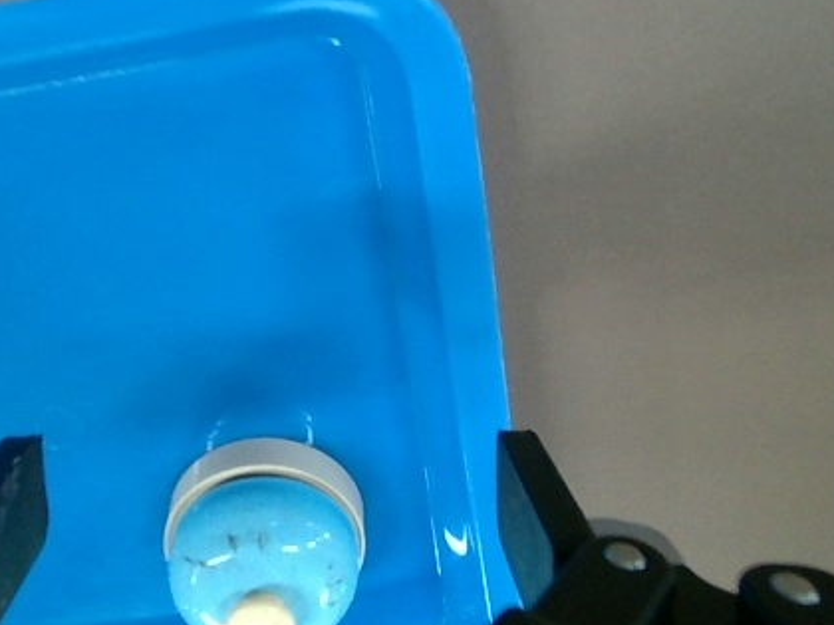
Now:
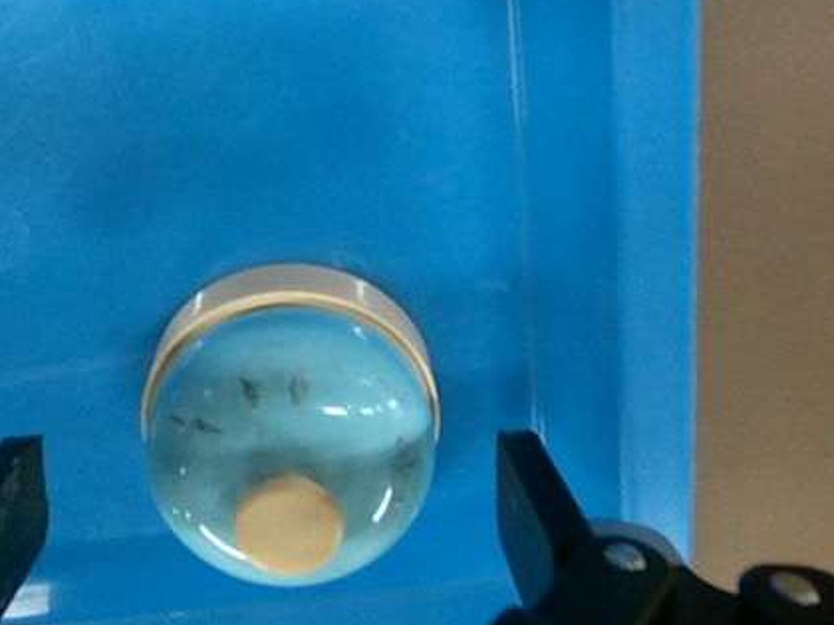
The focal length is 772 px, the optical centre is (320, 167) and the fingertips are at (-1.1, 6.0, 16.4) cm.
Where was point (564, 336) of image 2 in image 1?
[444, 485]
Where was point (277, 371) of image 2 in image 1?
[249, 527]
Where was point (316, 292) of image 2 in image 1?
[276, 464]
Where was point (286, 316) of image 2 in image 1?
[255, 484]
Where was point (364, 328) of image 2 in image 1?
[309, 487]
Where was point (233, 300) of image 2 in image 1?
[219, 471]
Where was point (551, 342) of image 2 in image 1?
[439, 485]
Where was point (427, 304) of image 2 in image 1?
[356, 460]
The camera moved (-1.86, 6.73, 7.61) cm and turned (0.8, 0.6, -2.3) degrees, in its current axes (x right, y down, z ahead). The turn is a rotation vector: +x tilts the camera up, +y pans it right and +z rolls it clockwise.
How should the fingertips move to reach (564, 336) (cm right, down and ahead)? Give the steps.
In image 1: (444, 485)
Lens distortion: small
With the camera's turn undone = (444, 485) rotated by (-0.8, -0.6, 2.3) degrees = (423, 502)
Disparity in y = 502 - 336 = 166 px
Pixels from centre = 502 - 167 = 335 px
Depth = (focal length * move down - pixels from centre * move ahead) / disparity = (772 * 6.73 - 335 * 7.61) / 166 = (5195.56 - 2549.35) / 166 = 2646.21 / 166 = 15.9 cm
Right of the camera = (x - centre x) * depth / focal length = (564 - 320) * 15.9 / 772 = 5.0 cm
Down from the camera = (y - centre y) * depth / focal length = (336 - 167) * 15.9 / 772 = 3.5 cm
Offset = (right, down, depth) - fingertips = (5.0, 3.5, 15.9) - (-1.1, 6.0, 16.4) = (6.1, -2.5, -0.5) cm
Between the fingers? no
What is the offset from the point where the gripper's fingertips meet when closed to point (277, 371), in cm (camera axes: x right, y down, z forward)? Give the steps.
In image 1: (249, 527)
Lens distortion: small
With the camera's turn undone = (249, 527) rotated by (-0.8, -0.6, 2.3) degrees = (226, 537)
Disparity in y = 537 - 371 = 166 px
Pixels from centre = 537 - 167 = 370 px
Depth = (focal length * move down - pixels from centre * move ahead) / disparity = (772 * 6.73 - 370 * 7.61) / 166 = (5195.56 - 2815.7) / 166 = 2379.86 / 166 = 14.3 cm
Right of the camera = (x - centre x) * depth / focal length = (277 - 320) * 14.3 / 772 = -0.8 cm
Down from the camera = (y - centre y) * depth / focal length = (371 - 167) * 14.3 / 772 = 3.8 cm
Offset = (right, down, depth) - fingertips = (-0.8, 3.8, 14.3) - (-1.1, 6.0, 16.4) = (0.3, -2.2, -2.1) cm
Between the fingers? no
